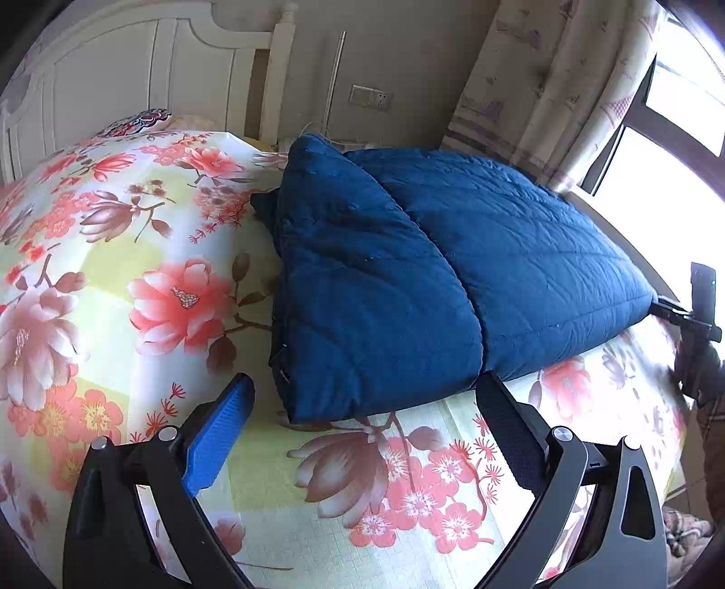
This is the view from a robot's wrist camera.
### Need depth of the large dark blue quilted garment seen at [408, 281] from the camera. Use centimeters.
13

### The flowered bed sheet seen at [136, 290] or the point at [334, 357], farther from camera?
flowered bed sheet seen at [136, 290]

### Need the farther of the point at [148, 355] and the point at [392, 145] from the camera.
point at [392, 145]

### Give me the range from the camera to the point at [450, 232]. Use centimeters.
17

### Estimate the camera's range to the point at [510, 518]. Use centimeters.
11

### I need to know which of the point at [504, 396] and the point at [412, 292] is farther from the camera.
point at [412, 292]

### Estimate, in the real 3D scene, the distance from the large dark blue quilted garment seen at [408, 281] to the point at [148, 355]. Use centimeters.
15

